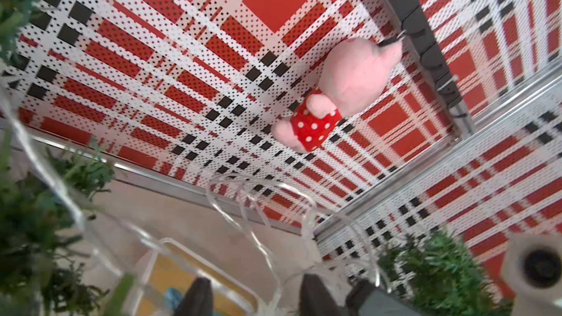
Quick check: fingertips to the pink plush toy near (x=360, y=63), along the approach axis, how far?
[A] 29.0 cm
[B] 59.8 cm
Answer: A
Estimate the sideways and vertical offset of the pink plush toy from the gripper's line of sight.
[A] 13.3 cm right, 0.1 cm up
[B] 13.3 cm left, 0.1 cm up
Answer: A
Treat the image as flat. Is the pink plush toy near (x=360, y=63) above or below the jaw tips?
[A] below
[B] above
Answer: B
